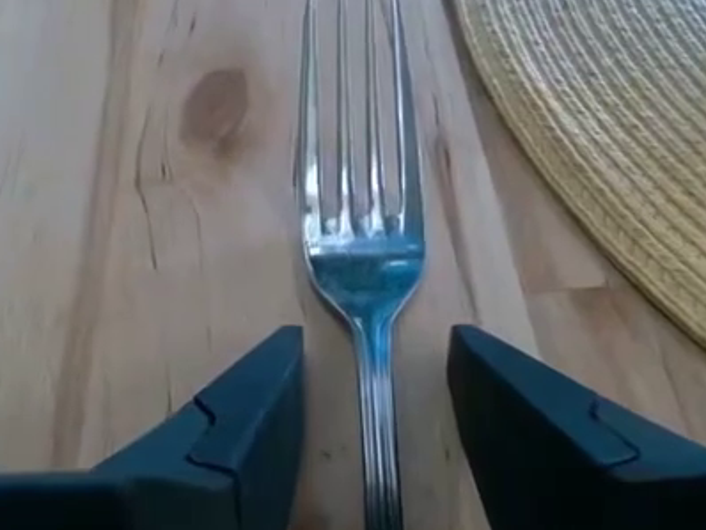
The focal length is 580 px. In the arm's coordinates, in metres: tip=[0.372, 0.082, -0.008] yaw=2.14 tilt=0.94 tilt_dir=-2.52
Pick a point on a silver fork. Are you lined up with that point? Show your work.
Silver fork: pixel (366, 263)
Going straight down, the gripper lands at: (381, 348)
Offset right in the picture ≈ -0.002 m
Offset up in the picture ≈ 0.018 m
Picture right, in the arm's axes = (cos(yaw), sin(yaw)) = (cos(2.14), sin(2.14)) = (-0.539, 0.842)
Picture up, in the arm's axes = (-sin(yaw), cos(yaw)) = (-0.842, -0.539)
Move = offset right × picture right + offset up × picture up = -0.002 × (-0.539, 0.842) + 0.018 × (-0.842, -0.539) = (-0.014, -0.011) m
Target = tip + move = (0.372, 0.082) + (-0.014, -0.011) = (0.358, 0.071) m
Distance to move = √((-0.014)² + (-0.011)²) = 0.018 m
Lined up (within 0.02 m)? 0.018 < 0.02, so yes
